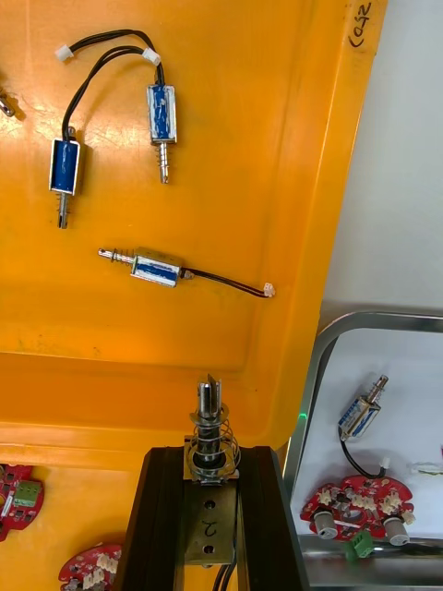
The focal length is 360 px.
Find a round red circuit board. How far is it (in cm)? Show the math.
Location: (355, 503)
Endpoints: (301, 511), (411, 503)
Size in the image = √((411 − 301)² + (511 − 503)²) = 110 px
Physical size ≈ 9.3 cm
Depth = focal length × physical size ÷ size in the image = 360 × 9.3 ÷ 110 = 30.4 cm
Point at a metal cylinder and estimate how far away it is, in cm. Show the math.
Location: (325, 526)
Endpoints: (315, 528), (334, 523)
Size in the image = √((334 − 315)² + (528 − 523)²) = 20 px
Physical size ≈ 1.6 cm
Depth = focal length × physical size ÷ size in the image = 360 × 1.6 ÷ 20 = 28.8 cm
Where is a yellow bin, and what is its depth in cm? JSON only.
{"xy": [268, 122], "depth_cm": 21.9}
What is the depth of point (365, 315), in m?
0.23
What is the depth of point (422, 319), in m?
0.23
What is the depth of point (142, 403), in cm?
22.5
